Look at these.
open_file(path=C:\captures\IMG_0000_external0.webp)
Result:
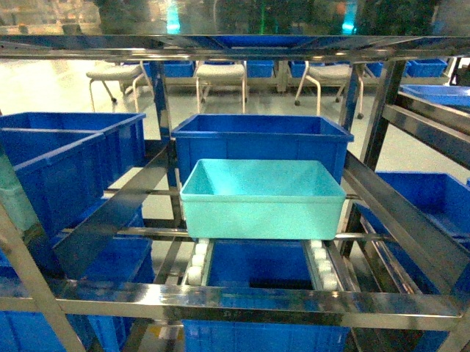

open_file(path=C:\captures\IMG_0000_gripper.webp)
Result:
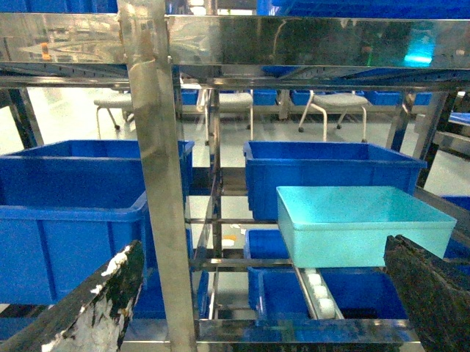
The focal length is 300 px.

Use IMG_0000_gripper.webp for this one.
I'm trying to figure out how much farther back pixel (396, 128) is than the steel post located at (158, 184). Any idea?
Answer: 0.749 meters
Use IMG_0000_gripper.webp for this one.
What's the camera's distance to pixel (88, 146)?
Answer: 1.064 meters
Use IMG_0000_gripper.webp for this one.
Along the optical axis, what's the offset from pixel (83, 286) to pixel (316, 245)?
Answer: 0.493 meters
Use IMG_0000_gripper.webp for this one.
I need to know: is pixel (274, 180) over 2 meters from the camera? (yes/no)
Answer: no
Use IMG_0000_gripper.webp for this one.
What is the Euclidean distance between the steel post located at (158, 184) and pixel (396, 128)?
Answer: 1.001 meters
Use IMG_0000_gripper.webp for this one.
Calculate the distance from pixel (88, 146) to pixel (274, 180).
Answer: 0.704 meters
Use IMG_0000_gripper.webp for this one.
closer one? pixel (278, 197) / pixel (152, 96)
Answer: pixel (152, 96)
